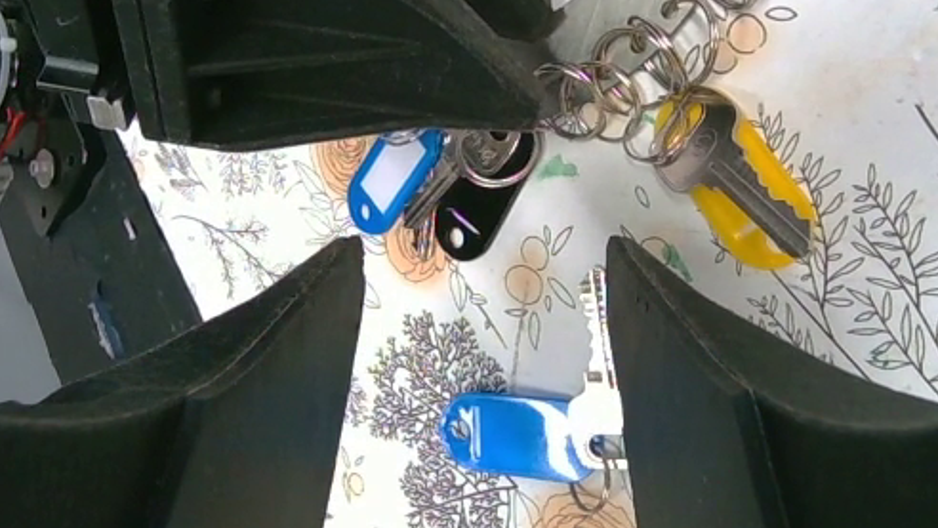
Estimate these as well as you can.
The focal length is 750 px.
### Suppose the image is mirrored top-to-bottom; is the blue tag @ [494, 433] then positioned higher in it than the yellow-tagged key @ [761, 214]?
yes

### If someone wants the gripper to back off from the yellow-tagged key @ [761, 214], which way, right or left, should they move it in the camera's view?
left

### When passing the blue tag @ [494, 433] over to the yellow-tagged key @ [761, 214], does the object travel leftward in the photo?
no

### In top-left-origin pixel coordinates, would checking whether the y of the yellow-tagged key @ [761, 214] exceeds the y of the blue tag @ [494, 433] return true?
no

